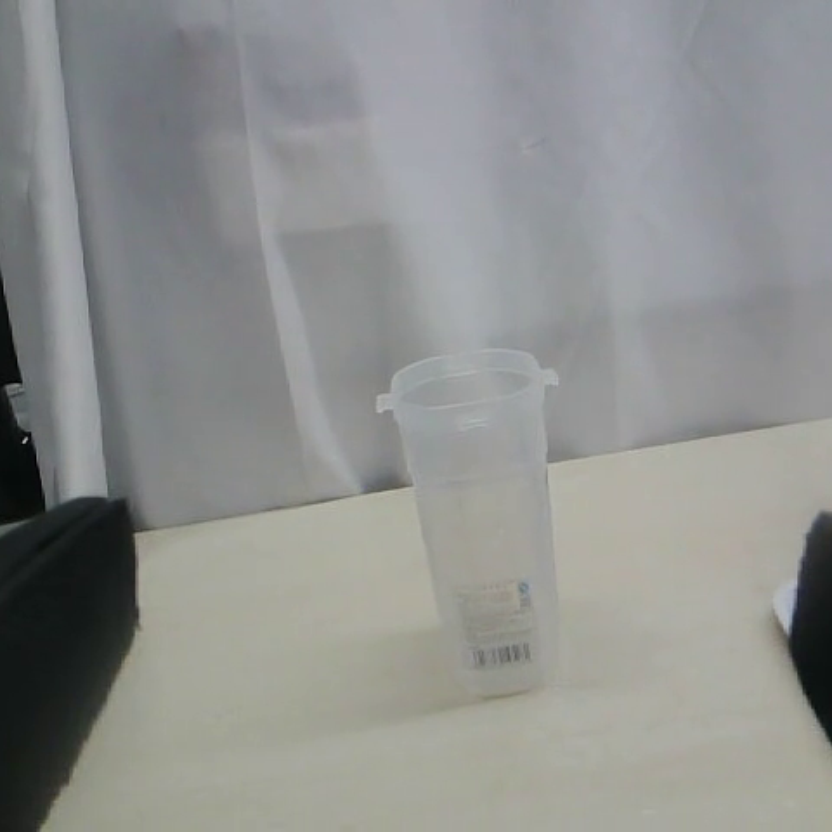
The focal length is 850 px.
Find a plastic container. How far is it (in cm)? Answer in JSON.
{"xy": [468, 411], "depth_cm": 39.2}
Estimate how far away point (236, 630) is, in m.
0.536
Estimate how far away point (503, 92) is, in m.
0.603
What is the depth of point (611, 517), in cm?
60.6
